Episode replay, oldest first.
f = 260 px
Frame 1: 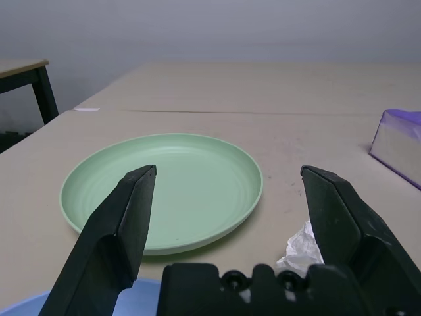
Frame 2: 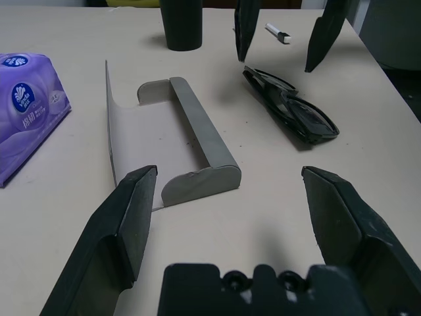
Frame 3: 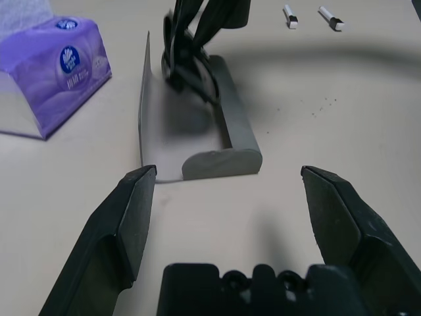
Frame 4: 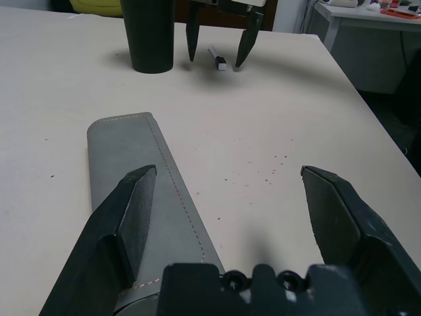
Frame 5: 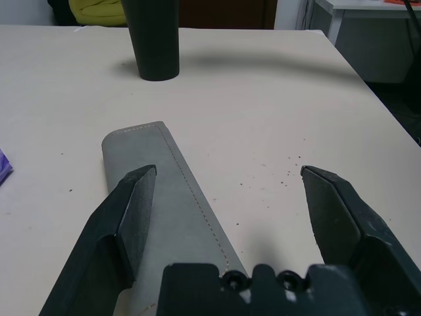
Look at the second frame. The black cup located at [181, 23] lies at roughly 40 centimeters from the camera.
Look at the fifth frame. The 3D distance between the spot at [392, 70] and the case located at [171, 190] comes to 230 centimeters.
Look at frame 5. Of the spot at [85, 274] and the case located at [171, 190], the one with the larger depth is the case located at [171, 190].
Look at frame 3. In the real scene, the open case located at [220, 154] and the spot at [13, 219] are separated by 14 centimeters, point to point.
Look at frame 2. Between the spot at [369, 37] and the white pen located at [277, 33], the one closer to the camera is the white pen located at [277, 33].
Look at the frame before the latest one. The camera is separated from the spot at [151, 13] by 32 centimeters.
